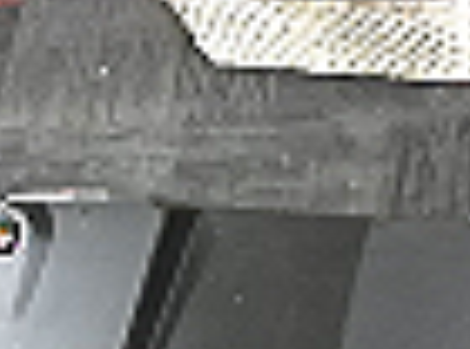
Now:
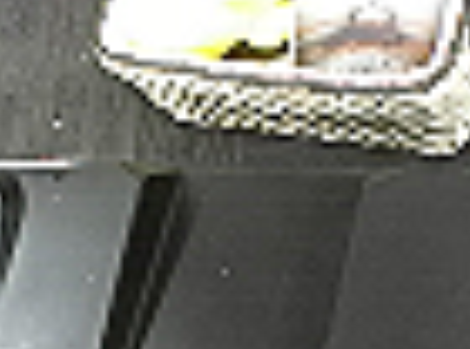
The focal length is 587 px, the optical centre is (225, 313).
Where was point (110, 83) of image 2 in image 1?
[152, 35]
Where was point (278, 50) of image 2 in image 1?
out of view
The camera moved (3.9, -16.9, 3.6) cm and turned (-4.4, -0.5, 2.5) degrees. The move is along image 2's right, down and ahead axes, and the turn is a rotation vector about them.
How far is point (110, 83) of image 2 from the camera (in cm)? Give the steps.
Match in image 1: (152, 35)
Lens distortion: small
Corrected for the turn = (152, 35) rotated by (4.4, 0.5, -2.5) degrees = (141, -18)
Parallax in y = -18 - 83 = -101 px
Pixels from centre = -18 - 313 = -331 px
Depth = (focal length · move down - pixels from centre · move ahead) / parallax = (587 · (-16.9) - (-331) · 3.6) / (-101) = (-9920.3 - (-1191.6)) / (-101) = -8728.7 / (-101) = 86.4 cm
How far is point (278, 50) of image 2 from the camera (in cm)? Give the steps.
Match in image 1: out of view, so can't triangulate
Depth ≈ 67.1 cm
